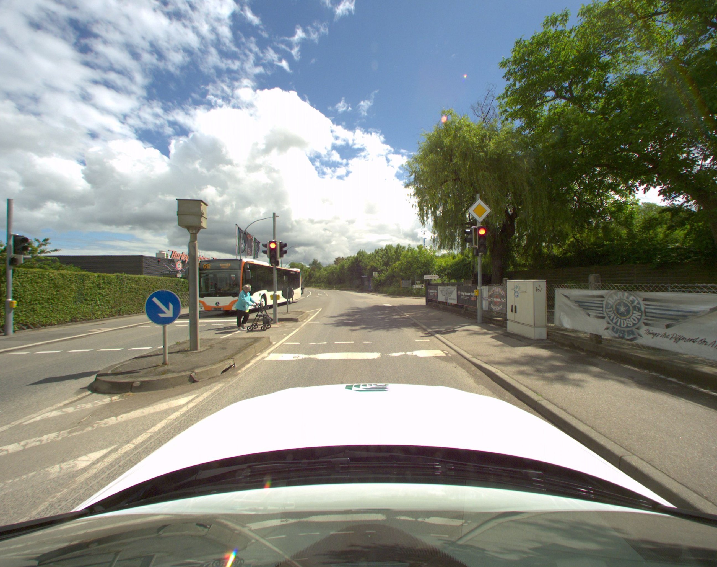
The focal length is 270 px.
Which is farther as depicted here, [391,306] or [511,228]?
[511,228]

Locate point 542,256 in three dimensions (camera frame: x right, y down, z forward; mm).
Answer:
(12363, -1738, 18575)

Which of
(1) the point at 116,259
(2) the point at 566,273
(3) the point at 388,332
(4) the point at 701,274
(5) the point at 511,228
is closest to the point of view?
(3) the point at 388,332

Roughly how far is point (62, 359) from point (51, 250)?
800 inches

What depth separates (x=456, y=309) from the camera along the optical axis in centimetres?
1202

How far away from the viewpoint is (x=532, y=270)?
61.3 ft

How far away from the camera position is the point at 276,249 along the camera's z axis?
33.5 ft

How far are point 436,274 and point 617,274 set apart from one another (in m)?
23.7

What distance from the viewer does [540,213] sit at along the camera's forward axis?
40.9 feet

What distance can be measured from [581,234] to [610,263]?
5.44m

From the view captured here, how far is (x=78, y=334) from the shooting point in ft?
28.6

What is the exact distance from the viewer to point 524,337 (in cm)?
635

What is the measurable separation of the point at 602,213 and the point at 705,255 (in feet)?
24.1

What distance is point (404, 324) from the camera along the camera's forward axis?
9.56 m

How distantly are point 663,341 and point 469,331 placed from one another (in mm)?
4017

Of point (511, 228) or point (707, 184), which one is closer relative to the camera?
point (707, 184)

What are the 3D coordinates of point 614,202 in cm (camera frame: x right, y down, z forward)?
(1581, -495, 1688)

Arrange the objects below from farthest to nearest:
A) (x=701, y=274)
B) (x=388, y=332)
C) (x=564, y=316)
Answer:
(x=701, y=274), (x=388, y=332), (x=564, y=316)

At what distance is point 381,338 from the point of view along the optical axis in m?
7.38

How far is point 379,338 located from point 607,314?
190 inches

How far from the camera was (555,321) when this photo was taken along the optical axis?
232 inches

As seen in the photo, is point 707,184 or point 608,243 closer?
point 707,184

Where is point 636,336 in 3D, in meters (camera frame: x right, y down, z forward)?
(4.26, 0.85, 4.18)
